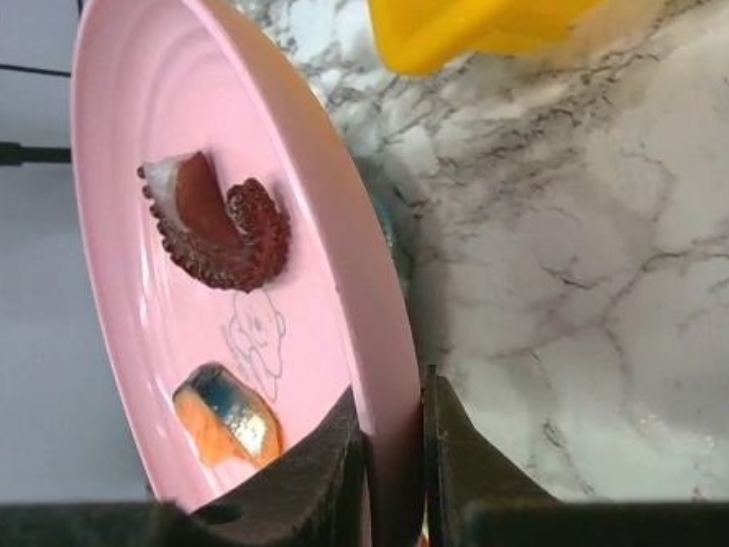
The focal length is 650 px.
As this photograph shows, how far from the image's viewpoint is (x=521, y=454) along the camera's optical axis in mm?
294

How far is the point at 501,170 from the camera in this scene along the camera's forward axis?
292 mm

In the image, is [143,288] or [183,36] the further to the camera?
[143,288]

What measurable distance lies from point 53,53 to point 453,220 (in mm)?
653

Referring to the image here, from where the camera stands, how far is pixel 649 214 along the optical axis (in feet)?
0.754

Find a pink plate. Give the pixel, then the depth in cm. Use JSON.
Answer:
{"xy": [145, 150], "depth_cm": 22.9}

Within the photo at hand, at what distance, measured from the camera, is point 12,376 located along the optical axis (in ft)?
2.412

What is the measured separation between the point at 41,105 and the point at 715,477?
0.791 meters

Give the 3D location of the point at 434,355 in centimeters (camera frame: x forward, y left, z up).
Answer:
(34.1, -3.8, -4.4)

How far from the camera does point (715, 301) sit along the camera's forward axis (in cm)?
21.1

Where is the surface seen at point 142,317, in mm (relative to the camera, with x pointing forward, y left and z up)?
(268, 89, -18)

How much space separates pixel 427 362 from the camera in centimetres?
34.7

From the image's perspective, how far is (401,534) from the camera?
4.38 inches

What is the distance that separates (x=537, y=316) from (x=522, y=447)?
2.51 inches

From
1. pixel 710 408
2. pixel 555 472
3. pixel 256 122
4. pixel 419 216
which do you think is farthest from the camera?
pixel 419 216

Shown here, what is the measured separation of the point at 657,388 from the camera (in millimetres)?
232

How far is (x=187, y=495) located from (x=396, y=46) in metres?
0.190

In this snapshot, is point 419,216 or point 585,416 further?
point 419,216
